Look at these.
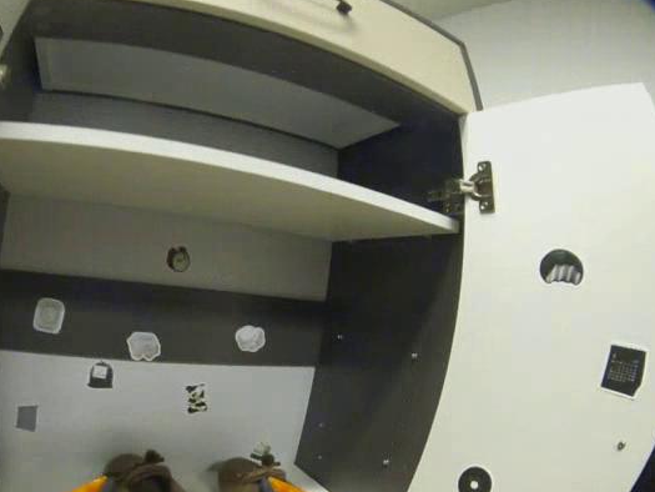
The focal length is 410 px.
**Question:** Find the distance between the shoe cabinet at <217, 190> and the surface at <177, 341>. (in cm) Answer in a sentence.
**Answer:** They're about 26.3 centimeters apart.

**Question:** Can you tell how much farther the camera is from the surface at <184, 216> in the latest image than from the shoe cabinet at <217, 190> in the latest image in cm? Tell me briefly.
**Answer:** Roughly 14.1 centimeters farther from the camera.

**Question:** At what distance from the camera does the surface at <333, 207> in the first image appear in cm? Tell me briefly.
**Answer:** Roughly 42.1 centimeters from the viewpoint.

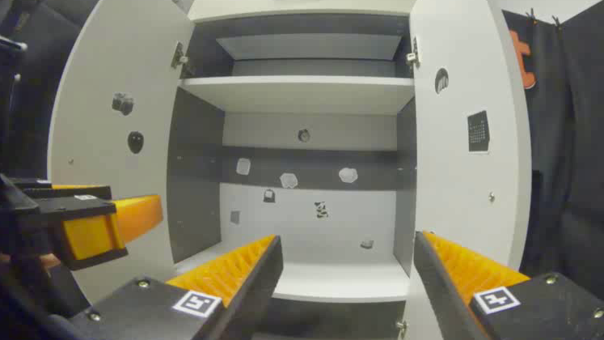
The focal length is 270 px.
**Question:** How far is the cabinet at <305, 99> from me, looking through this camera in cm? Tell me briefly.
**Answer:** About 57.1 centimeters.

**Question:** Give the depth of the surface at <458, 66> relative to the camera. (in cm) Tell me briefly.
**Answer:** Roughly 23.3 centimeters from the viewpoint.

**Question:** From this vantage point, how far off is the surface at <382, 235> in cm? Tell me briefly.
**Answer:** About 67.8 centimeters.

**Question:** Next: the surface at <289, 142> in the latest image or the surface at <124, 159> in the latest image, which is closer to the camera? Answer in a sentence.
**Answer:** The nearer one is the surface at <124, 159> in the latest image.

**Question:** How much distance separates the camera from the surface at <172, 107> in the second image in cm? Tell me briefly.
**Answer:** About 47.2 centimeters.

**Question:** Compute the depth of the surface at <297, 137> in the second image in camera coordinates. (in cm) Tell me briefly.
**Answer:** Somewhere near 71.7 centimeters.

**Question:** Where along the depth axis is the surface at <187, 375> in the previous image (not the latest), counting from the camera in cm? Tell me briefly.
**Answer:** Close to 50.5 centimeters.

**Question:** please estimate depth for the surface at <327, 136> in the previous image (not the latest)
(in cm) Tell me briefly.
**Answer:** Roughly 61.2 centimeters.

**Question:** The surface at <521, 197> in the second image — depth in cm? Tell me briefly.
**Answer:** 14.3 centimeters.

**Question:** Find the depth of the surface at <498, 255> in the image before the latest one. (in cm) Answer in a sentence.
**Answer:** The depth is 39.3 centimeters.

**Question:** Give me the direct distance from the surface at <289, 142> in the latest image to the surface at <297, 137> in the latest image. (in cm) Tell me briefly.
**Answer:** Estimated: 2.9 centimeters.

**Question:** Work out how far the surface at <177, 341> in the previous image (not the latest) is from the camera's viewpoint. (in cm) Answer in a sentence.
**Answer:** I'd say 50.2 centimeters.

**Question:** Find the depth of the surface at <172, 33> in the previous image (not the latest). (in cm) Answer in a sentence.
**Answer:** I'd estimate 32.3 centimeters.

